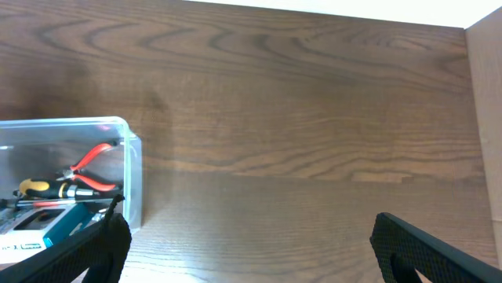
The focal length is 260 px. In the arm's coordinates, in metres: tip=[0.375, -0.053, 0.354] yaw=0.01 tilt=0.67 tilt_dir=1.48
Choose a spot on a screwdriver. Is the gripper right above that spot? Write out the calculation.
Screwdriver: pixel (48, 189)
Where the gripper would land: (232, 208)
Error right in the picture ≈ -0.293 m
Error up in the picture ≈ 0.028 m
Picture right, in the arm's axes = (cos(yaw), sin(yaw)) = (cos(0.01), sin(0.01)) = (1.000, 0.010)
Picture up, in the arm's axes = (-sin(yaw), cos(yaw)) = (-0.010, 1.000)
Move = error right · picture right + error up · picture up = -0.293 · (1.000, 0.010) + 0.028 · (-0.010, 1.000) = (-0.293, 0.025) m
Goal = tip + move = (0.375, -0.053) + (-0.293, 0.025) = (0.082, -0.028) m
Length of the move = √((-0.293)² + 0.025²) = 0.294 m
Lined up (within 0.02 m)? 0.294 ≥ 0.02, so no
